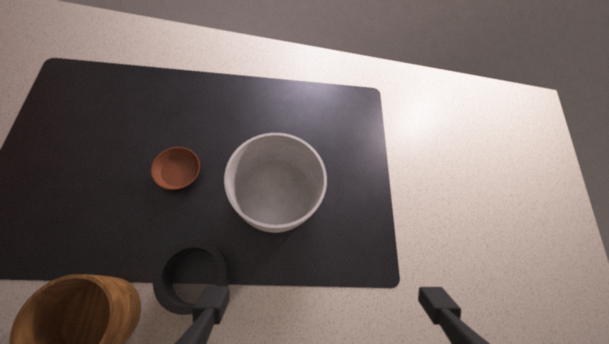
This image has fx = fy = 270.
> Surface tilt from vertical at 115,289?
1°.
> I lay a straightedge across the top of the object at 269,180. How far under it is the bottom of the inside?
0.080 m.
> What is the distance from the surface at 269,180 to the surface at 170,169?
0.172 m.
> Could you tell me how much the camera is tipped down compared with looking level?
67°.
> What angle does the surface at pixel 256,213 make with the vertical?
90°.
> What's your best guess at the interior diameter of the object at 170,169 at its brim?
0.074 m.
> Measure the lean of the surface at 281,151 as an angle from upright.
6°.
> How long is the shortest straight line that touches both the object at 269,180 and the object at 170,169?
0.064 m.
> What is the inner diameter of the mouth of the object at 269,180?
0.142 m.
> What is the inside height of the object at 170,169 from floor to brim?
0.014 m.
